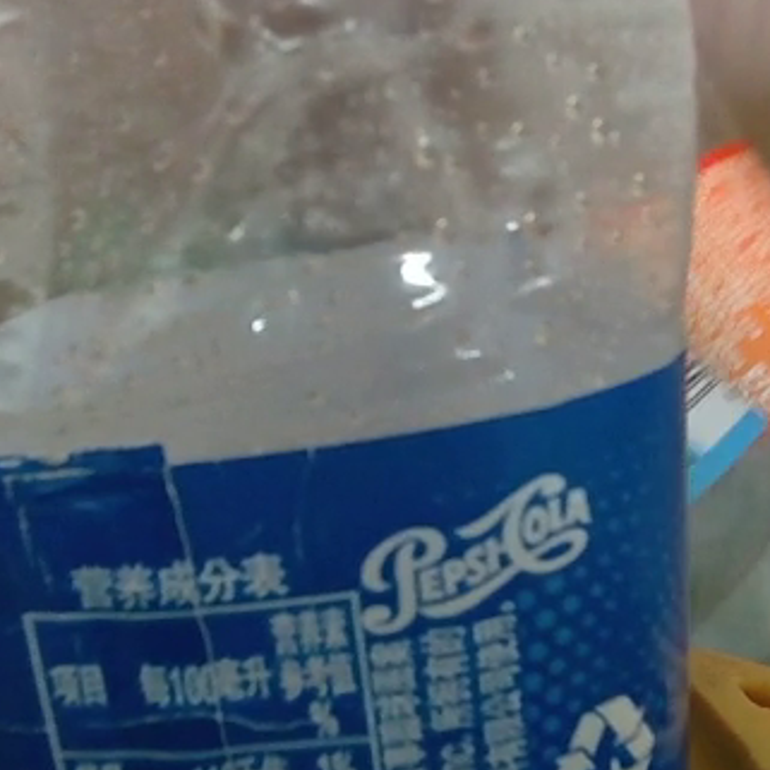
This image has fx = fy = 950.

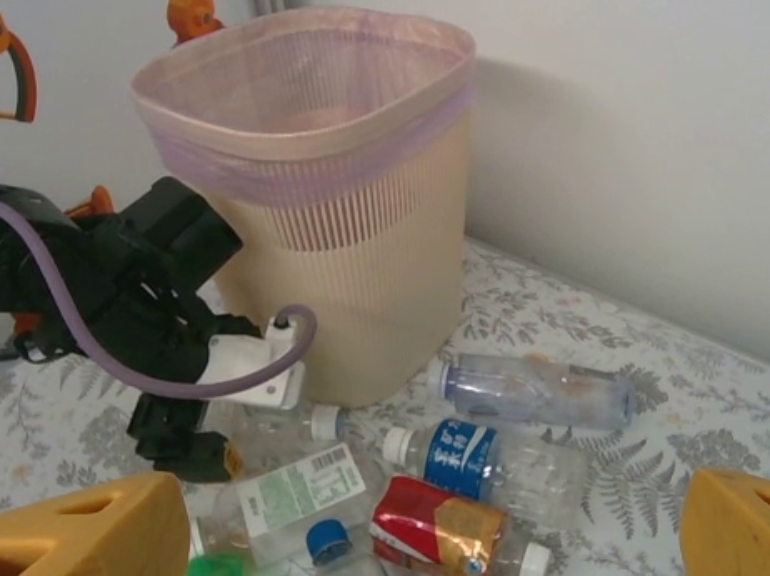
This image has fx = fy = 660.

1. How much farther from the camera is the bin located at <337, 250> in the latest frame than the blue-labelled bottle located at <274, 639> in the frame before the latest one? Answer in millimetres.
456 mm
